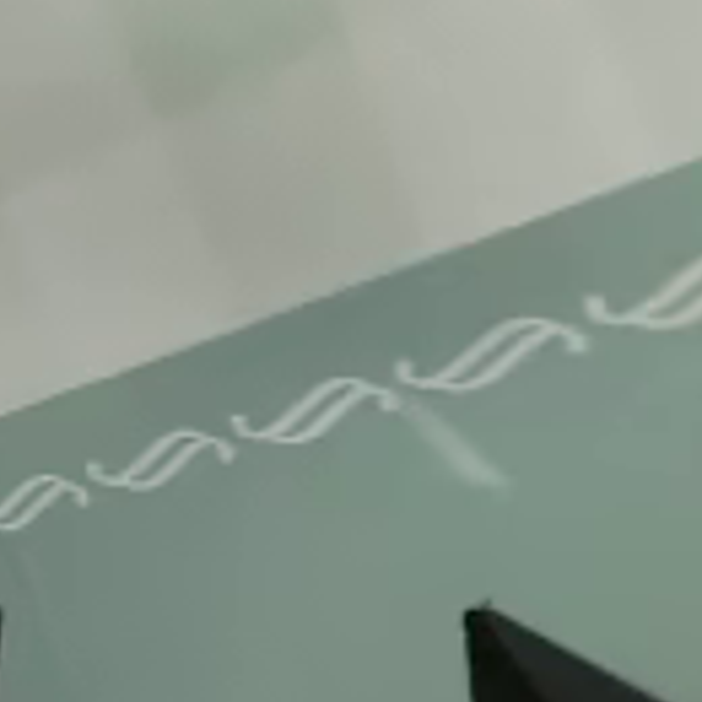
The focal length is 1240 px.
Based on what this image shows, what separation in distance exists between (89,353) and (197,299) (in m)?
0.029

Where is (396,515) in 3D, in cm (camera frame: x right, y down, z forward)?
(0.9, 3.1, 23.4)

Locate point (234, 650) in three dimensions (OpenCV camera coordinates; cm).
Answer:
(-2.4, 6.2, 25.3)

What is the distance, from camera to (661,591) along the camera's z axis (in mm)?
221

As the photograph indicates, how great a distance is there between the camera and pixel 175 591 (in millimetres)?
256

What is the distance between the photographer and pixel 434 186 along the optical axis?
0.730 ft

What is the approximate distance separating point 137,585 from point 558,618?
0.291 feet

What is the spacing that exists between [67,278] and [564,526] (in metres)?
0.110

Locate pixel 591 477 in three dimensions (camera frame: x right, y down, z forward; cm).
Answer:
(4.2, 2.2, 22.1)

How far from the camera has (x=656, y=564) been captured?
22.0cm

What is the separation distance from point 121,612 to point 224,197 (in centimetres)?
9.3

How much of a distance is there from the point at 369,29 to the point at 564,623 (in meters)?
0.111

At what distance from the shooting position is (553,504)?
0.734 feet

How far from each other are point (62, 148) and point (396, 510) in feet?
0.321

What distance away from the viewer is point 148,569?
25.7 centimetres

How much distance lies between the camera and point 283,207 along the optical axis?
0.763 ft

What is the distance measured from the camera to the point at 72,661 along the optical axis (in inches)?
10.56

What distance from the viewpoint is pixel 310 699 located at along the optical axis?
0.814ft
